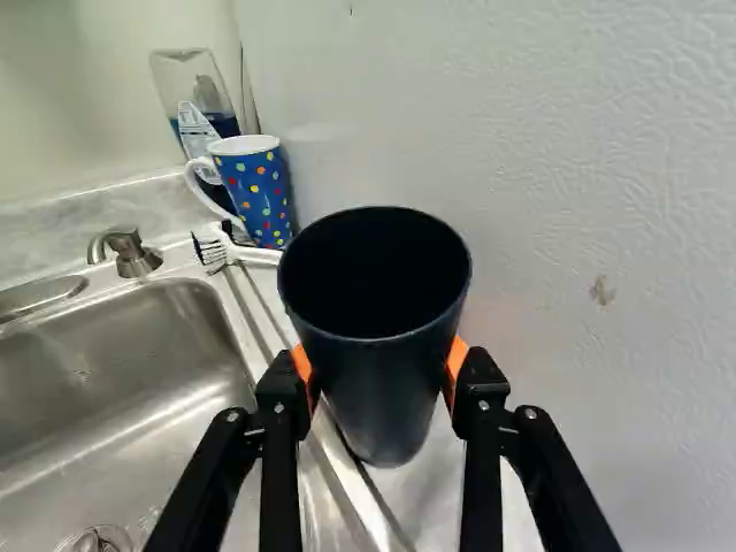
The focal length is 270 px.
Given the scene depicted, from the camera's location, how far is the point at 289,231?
0.423 meters

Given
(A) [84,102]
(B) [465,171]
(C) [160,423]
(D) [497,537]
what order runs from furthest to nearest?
(C) [160,423], (A) [84,102], (B) [465,171], (D) [497,537]

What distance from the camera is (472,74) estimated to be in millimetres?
128

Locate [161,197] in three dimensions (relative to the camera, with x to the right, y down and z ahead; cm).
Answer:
(-34.0, -14.0, 42.3)

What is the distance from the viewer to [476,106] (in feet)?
0.434

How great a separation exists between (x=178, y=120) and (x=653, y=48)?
1.544ft

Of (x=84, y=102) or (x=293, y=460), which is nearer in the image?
(x=293, y=460)

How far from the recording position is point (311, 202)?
35.8cm

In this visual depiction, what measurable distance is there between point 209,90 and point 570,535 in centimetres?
52.4

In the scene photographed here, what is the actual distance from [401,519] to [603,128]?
0.780ft

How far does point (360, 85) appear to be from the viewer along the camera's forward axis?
0.197 metres

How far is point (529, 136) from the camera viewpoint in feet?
0.388

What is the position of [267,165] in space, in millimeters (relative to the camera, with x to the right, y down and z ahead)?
(-140, -153, 342)

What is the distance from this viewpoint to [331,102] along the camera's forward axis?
0.234 meters

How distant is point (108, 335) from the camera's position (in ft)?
1.165

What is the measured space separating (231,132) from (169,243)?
7.91 inches

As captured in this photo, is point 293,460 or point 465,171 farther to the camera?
point 465,171
